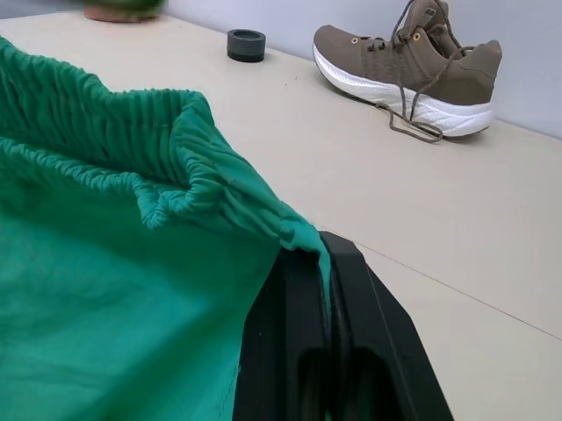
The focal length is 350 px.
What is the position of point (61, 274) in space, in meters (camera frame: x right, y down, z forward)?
(-0.085, 0.025, 0.135)

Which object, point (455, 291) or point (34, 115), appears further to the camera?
point (455, 291)

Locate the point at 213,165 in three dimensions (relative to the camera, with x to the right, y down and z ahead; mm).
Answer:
(-14, -10, 76)

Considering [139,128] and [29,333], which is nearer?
[139,128]

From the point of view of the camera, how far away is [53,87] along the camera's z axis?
0.298 feet

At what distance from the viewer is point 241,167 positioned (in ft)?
0.252

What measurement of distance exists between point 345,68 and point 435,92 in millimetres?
126

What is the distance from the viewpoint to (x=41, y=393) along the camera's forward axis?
0.426 ft

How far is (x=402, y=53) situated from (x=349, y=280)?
0.449m

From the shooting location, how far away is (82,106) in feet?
0.292

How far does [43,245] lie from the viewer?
0.449 feet

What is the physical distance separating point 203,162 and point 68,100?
0.153 feet

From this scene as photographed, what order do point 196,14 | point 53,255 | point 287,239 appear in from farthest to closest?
point 196,14 > point 53,255 > point 287,239

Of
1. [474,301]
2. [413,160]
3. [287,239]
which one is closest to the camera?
[287,239]

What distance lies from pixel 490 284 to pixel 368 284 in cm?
24.4

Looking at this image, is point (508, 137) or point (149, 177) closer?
point (149, 177)

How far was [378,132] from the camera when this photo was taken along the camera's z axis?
0.426 metres

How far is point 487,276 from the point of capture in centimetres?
26.8

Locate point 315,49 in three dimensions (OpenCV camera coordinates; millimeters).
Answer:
(59, -243, 518)

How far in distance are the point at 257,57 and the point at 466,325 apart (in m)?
0.497

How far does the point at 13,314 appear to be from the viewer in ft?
0.455

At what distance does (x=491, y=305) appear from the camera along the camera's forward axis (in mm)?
245

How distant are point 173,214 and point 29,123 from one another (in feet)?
0.196
